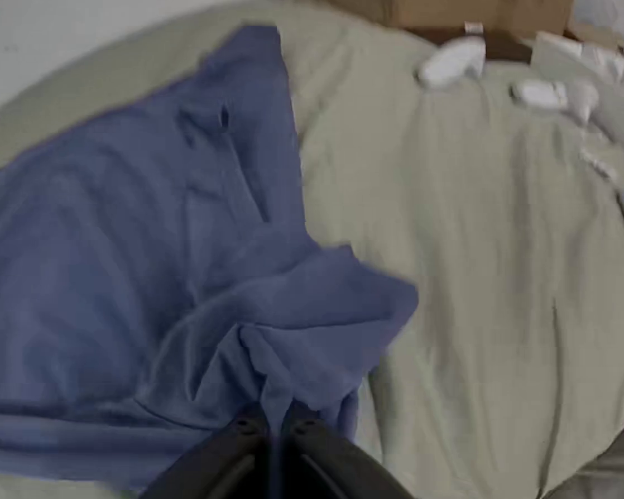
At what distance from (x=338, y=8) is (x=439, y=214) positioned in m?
0.583

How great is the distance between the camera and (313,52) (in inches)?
14.86

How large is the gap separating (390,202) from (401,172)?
0.034m

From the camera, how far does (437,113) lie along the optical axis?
28.0cm

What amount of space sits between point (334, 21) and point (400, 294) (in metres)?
0.524

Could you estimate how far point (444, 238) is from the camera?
193mm

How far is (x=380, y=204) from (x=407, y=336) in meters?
0.092

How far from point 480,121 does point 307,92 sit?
0.176 m

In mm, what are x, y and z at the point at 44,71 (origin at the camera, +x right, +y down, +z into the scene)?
(-849, -626, 686)

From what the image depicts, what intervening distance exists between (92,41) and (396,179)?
107.1 cm

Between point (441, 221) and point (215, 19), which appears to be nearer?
point (441, 221)

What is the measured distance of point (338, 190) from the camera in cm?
22.3

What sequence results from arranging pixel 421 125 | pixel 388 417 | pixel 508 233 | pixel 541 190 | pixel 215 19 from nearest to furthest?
pixel 388 417, pixel 508 233, pixel 541 190, pixel 421 125, pixel 215 19

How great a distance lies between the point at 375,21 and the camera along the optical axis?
0.495m

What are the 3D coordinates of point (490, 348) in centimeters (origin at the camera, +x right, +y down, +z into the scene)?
(10.0, 5.2, 15.2)

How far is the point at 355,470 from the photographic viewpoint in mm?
65

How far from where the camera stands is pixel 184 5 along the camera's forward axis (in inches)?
29.14

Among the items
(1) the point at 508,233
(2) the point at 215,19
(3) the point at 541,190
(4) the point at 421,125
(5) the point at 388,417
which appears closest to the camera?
(5) the point at 388,417

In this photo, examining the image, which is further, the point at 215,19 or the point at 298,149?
the point at 215,19

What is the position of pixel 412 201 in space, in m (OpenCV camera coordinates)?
(0.070, -0.033, 0.213)

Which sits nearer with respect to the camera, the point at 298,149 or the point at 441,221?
the point at 441,221

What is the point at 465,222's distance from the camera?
0.660ft

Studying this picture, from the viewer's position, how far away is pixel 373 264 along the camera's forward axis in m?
0.186
